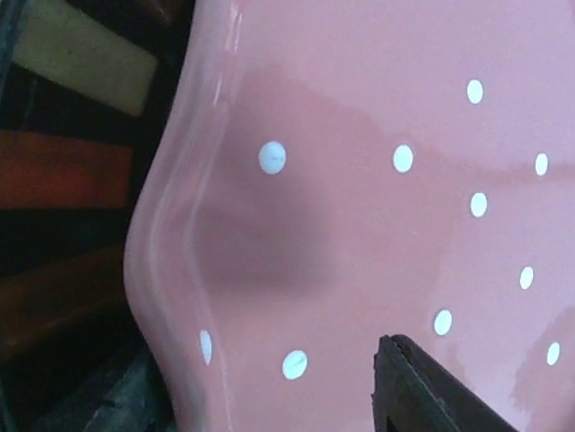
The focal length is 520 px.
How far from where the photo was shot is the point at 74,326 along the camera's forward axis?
0.281ft

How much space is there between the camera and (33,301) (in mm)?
79

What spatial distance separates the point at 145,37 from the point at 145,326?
50mm

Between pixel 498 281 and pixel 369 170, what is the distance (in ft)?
0.187

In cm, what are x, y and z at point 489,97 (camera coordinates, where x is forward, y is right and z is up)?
(13.4, 5.2, 3.1)

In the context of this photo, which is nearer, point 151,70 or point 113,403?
point 113,403

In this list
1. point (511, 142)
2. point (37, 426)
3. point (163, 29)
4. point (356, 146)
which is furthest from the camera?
point (511, 142)

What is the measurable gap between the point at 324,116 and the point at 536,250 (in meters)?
0.085

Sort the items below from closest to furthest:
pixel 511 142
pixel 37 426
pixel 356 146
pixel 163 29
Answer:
pixel 37 426, pixel 163 29, pixel 356 146, pixel 511 142

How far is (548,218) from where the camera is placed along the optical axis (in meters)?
0.154

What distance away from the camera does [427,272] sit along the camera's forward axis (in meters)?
0.129

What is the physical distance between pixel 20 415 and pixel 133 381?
18mm

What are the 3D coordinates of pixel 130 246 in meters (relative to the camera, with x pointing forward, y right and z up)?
(0.075, -0.023, -0.004)

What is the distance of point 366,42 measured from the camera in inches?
4.33

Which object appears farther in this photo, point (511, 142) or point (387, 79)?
point (511, 142)

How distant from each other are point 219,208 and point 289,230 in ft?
0.054

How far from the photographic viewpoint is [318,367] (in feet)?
0.374

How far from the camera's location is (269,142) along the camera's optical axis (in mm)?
100

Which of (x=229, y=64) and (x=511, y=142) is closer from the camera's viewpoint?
(x=229, y=64)

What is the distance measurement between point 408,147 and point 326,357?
0.051 meters

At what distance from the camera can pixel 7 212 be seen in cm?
7.3

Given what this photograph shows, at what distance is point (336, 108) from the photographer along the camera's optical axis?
0.355 ft

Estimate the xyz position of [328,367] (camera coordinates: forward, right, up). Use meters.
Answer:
(0.116, 0.009, -0.033)
